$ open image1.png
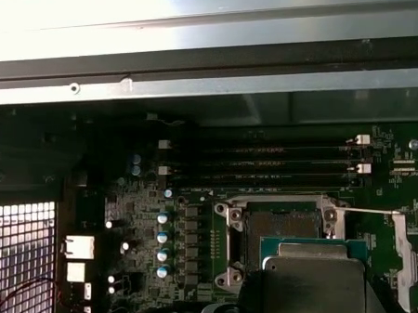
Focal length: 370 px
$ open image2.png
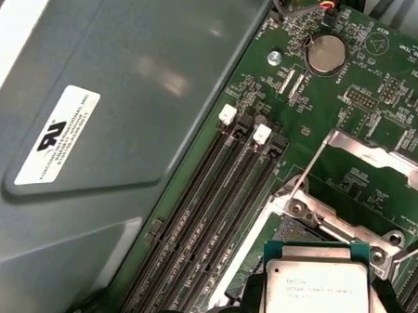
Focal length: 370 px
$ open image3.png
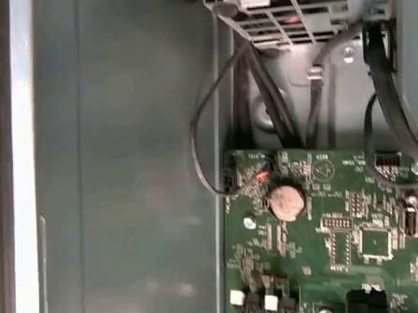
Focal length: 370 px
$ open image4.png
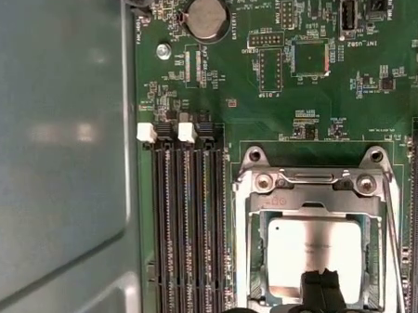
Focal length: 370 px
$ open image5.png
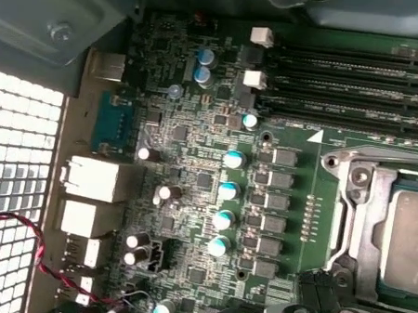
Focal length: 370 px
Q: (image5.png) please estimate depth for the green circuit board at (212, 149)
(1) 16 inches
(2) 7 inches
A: 2
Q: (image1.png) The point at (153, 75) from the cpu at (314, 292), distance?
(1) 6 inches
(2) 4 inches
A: 2
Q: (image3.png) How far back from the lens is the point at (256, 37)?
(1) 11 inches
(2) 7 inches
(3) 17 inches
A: 2
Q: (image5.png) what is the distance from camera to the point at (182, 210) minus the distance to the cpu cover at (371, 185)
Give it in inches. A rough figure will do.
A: 1 inch.
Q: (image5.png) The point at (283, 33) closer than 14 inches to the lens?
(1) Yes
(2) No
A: 1
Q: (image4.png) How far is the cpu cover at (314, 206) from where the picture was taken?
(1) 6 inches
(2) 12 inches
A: 1
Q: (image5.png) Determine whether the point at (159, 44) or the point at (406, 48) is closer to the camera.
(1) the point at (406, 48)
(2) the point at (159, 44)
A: 1
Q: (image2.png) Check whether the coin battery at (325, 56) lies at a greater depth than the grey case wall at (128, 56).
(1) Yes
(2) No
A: 1
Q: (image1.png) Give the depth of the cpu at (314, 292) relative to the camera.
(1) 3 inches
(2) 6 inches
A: 2
